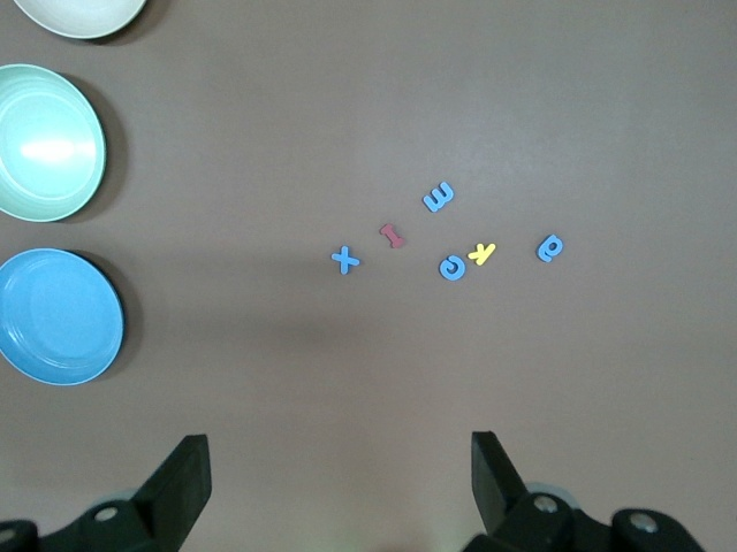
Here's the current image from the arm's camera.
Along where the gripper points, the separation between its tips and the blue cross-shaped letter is 44.4cm.
